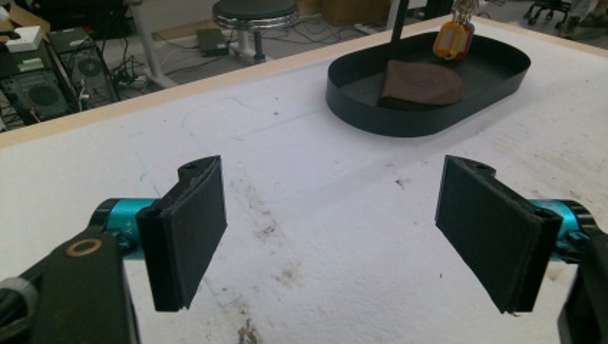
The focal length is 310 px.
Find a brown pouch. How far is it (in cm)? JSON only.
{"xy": [423, 86], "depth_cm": 33.8}
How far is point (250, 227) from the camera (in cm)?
22.9
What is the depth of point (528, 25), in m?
2.532
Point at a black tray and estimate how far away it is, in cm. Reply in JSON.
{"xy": [495, 66], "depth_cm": 43.9}
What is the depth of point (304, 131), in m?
0.321
